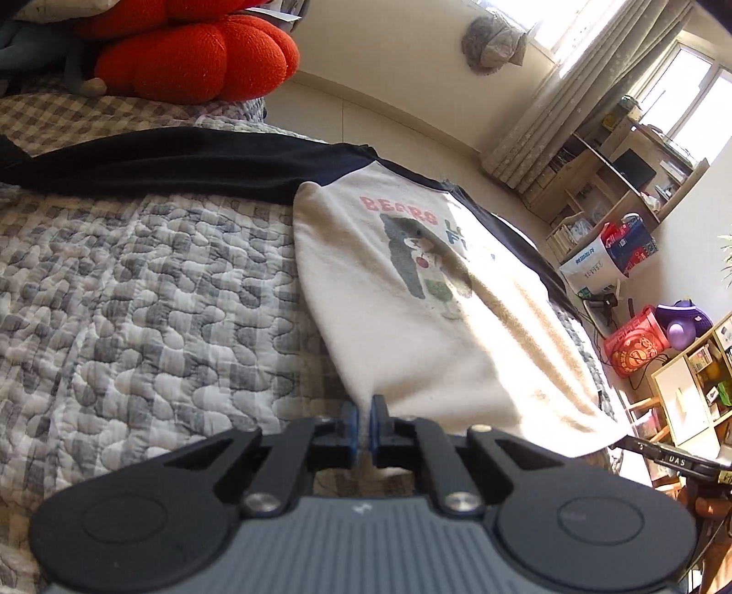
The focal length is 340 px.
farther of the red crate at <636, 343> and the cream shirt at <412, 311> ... red crate
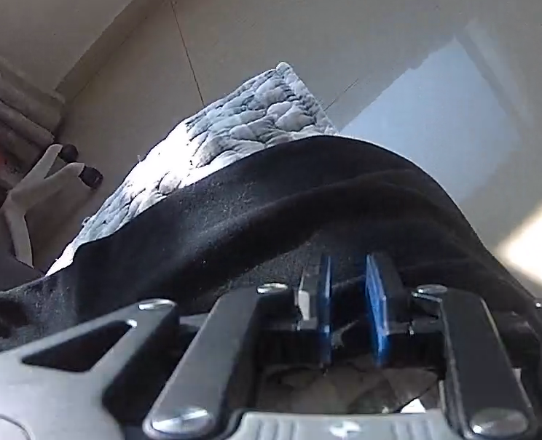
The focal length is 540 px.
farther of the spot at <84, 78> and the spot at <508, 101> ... spot at <84, 78>
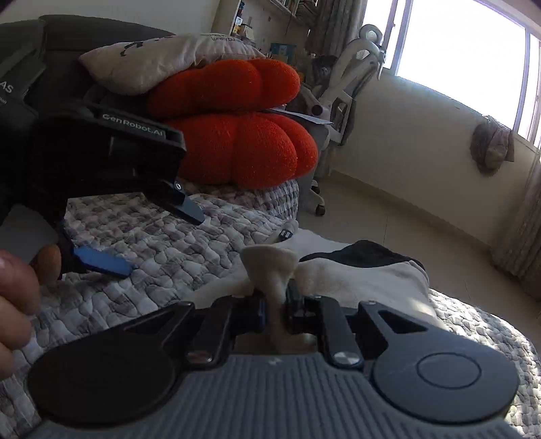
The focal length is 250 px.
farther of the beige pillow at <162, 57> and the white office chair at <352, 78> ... white office chair
